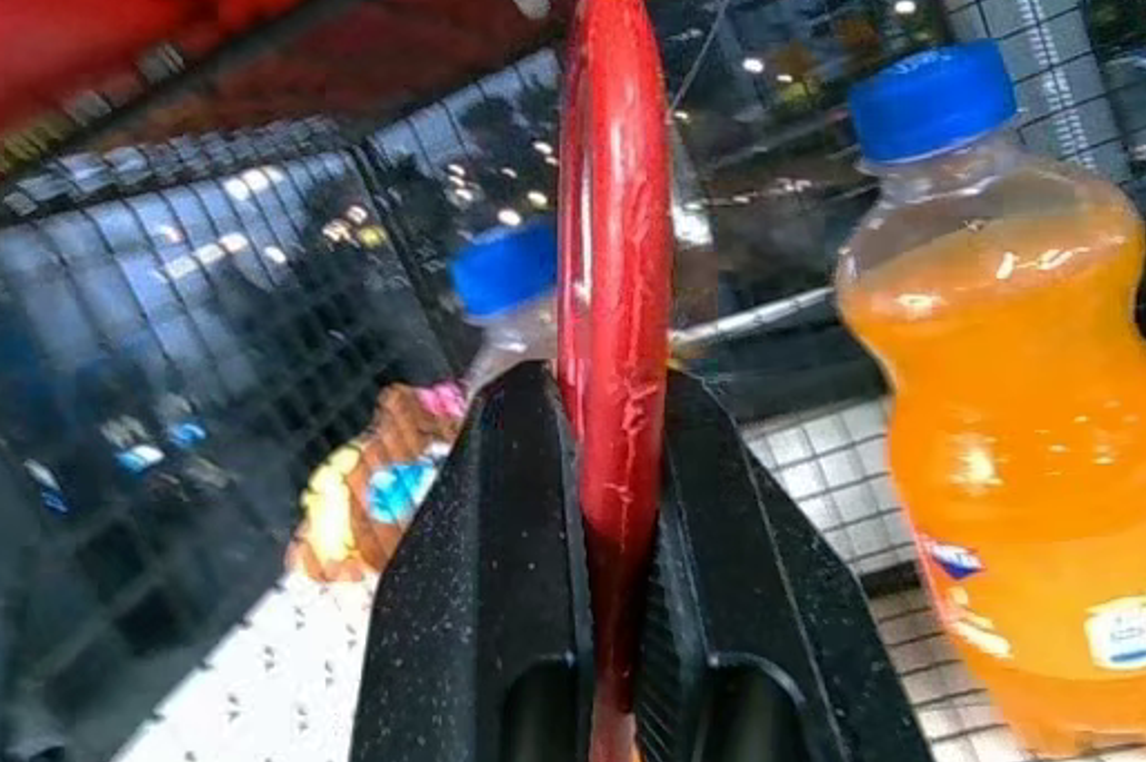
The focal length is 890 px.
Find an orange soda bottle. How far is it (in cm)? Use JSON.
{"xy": [1028, 435], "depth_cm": 17.6}
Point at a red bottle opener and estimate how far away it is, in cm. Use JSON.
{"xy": [612, 235], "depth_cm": 6.8}
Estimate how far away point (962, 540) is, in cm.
18.9
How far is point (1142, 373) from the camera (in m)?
0.169
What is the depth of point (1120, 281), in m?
0.165
